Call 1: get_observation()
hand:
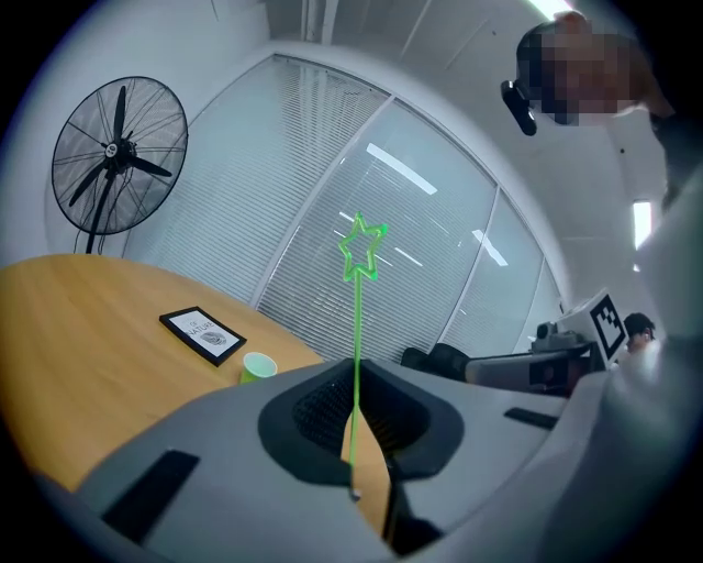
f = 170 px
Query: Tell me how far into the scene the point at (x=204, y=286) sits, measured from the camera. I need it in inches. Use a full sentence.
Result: In camera coordinates, the point at (x=204, y=286) has a depth of 22.0 inches.
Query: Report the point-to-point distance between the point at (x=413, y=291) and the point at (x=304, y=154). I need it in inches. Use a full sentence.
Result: The distance of the point at (x=413, y=291) from the point at (x=304, y=154) is about 38.8 inches.
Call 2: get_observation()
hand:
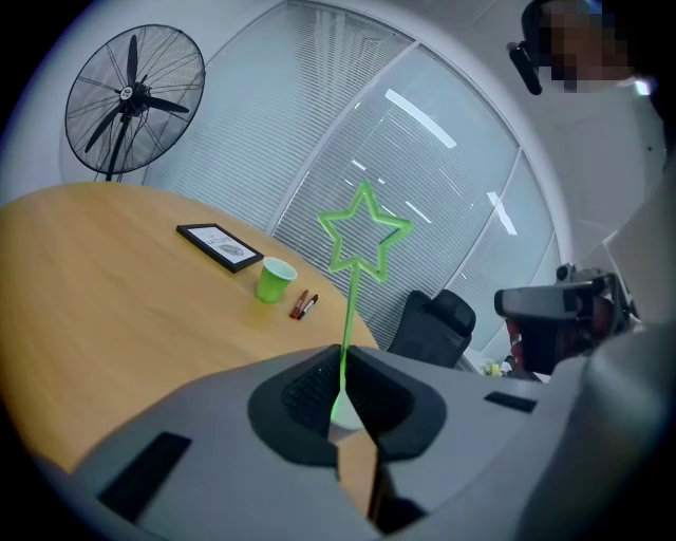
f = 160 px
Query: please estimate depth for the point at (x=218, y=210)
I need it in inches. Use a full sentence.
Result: The estimated depth of the point at (x=218, y=210) from the camera is 21.7 inches.
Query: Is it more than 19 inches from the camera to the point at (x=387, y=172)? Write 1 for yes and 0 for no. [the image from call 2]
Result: 1
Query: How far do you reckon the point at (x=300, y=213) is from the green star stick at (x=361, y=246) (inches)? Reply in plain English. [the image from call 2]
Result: Straight-line distance, the point at (x=300, y=213) to the green star stick at (x=361, y=246): 14.4 inches.
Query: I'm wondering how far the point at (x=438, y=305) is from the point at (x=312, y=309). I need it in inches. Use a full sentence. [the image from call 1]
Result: From the point at (x=312, y=309) to the point at (x=438, y=305) it is 29.7 inches.
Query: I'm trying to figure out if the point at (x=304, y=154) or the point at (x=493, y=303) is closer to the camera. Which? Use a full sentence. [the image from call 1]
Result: Between the point at (x=304, y=154) and the point at (x=493, y=303), the one closer to the camera is the point at (x=304, y=154).
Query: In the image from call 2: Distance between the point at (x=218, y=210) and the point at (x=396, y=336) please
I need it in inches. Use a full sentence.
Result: A string stretched from the point at (x=218, y=210) to the point at (x=396, y=336) would measure 42.0 inches.
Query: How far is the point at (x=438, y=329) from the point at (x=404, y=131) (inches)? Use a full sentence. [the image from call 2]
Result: Going straight from the point at (x=438, y=329) to the point at (x=404, y=131) covers 44.4 inches.
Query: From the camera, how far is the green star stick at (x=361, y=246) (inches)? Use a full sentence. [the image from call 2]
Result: The z-distance from the camera to the green star stick at (x=361, y=246) is 33.5 inches.
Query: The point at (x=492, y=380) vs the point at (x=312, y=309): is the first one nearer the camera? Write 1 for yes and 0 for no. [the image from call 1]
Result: 1
